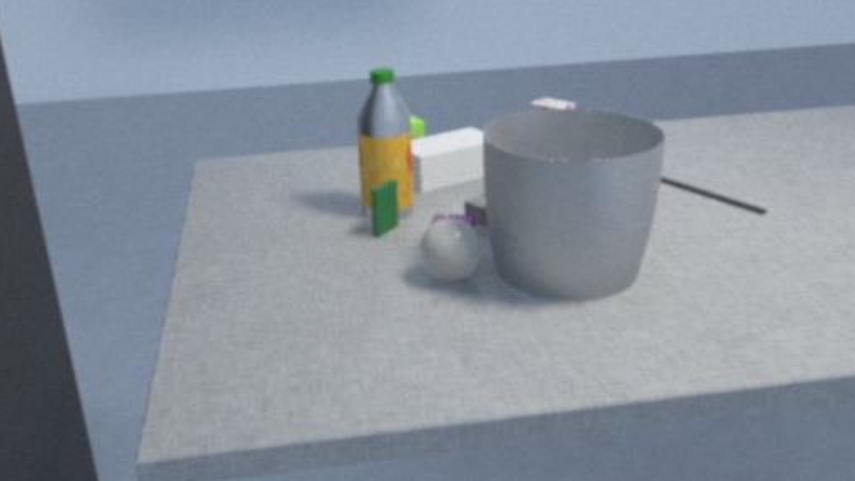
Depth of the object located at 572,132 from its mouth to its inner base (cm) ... 15
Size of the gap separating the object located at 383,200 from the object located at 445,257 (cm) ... 10
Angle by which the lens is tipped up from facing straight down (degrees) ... 66
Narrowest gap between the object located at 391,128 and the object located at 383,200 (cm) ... 1
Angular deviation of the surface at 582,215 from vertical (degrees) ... 3
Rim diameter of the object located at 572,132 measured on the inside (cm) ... 18
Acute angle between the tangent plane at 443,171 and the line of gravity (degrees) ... 0
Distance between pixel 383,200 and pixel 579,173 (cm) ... 29
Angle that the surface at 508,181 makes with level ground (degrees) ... 88
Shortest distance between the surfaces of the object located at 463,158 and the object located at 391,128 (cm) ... 4
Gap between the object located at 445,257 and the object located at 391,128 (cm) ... 14
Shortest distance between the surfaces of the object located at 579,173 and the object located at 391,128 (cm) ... 14
